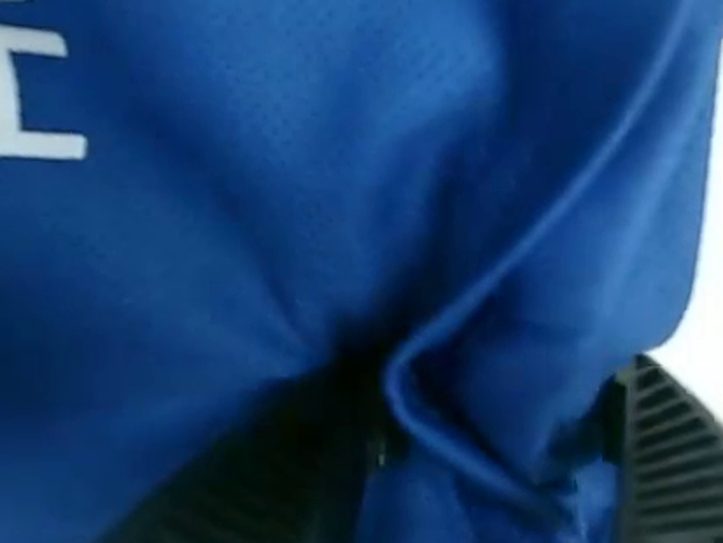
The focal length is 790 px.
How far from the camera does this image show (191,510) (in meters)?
0.10

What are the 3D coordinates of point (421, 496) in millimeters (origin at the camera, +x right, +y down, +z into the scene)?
(9, 35, 124)

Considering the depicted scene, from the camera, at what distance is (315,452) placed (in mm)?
105

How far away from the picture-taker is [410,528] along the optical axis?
12.4 cm

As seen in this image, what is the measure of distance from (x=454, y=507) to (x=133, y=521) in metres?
0.05

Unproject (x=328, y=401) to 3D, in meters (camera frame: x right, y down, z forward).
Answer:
(-0.005, 0.019, 0.114)

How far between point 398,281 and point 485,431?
2.6cm

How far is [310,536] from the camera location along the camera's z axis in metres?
0.09

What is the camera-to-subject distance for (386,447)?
0.406 ft

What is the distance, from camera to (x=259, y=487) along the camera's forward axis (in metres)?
0.10

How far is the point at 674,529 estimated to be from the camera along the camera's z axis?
8.6cm

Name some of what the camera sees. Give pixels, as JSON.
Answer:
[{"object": "blue shirt", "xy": [314, 149]}]

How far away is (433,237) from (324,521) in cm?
4.0

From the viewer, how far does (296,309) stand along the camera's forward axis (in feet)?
0.38
